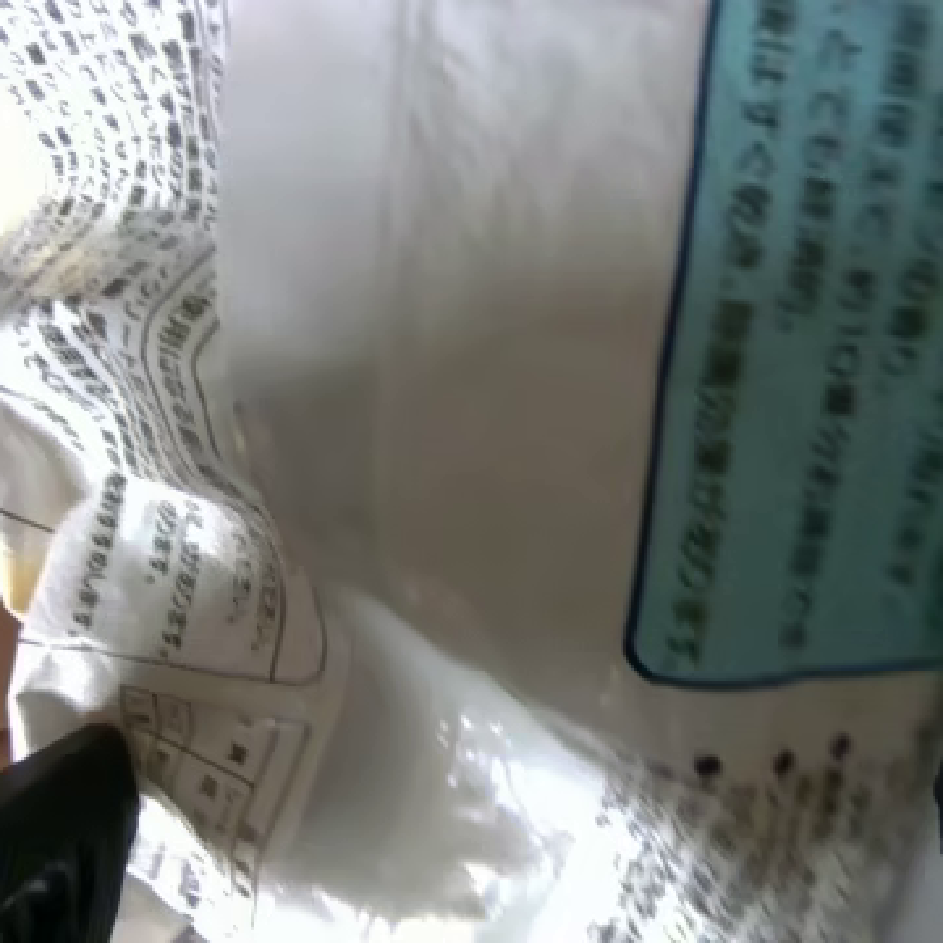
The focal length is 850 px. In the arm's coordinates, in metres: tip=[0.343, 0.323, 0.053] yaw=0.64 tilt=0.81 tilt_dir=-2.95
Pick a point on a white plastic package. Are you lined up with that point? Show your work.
White plastic package: at (472, 394)
Going straight down, the gripper lands at: (525, 773)
Error right in the image ~ 0.014 m (as if seen from straight overhead; perspective puts the point's pixel left of the landing spot)
Error up in the image ~ 0.043 m
Image right, in the arm's axes = (cos(yaw), sin(yaw)) = (cos(0.64), sin(0.64)) = (0.802, 0.597)
Image up, in the arm's axes = (-sin(yaw), cos(yaw)) = (-0.597, 0.802)
Move = error right * image right + error up * image up = 0.014 * (0.802, 0.597) + 0.043 * (-0.597, 0.802) = (-0.014, 0.043) m
New position = tip + move = (0.343, 0.323) + (-0.014, 0.043) = (0.329, 0.366) m
Length of the move = sqrt((-0.014)**2 + 0.043**2) = 0.045 m
Lined up (within 0.02 m)? 0.045 >= 0.02, so no
